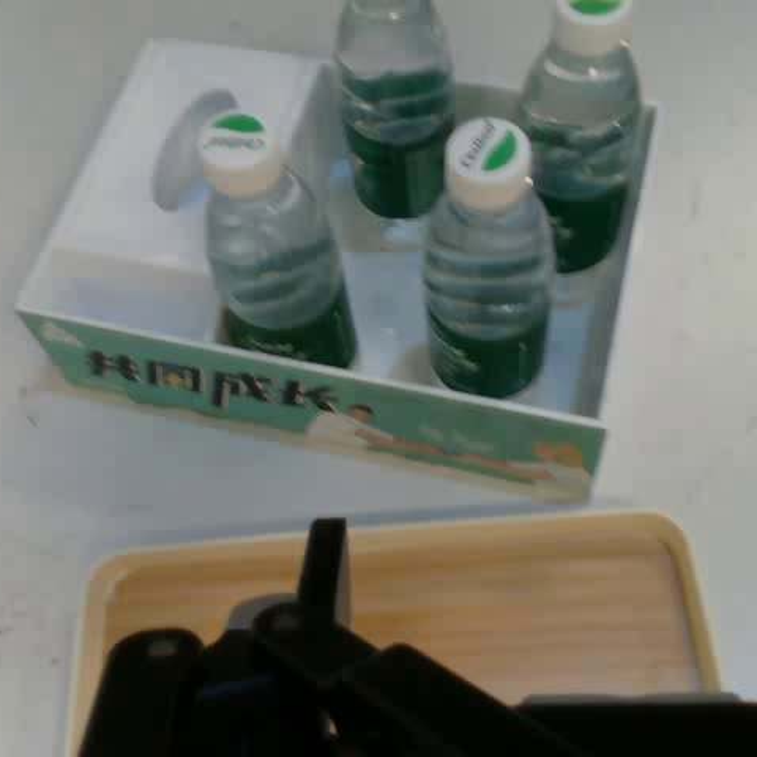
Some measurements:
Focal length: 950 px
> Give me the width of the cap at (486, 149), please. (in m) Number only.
0.031
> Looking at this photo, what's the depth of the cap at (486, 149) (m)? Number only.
0.358
